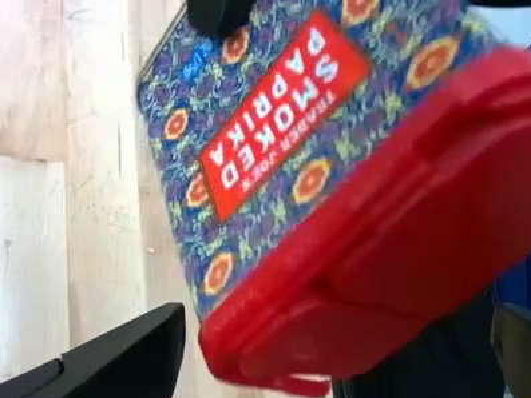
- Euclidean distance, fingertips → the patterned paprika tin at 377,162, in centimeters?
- 6.2 cm
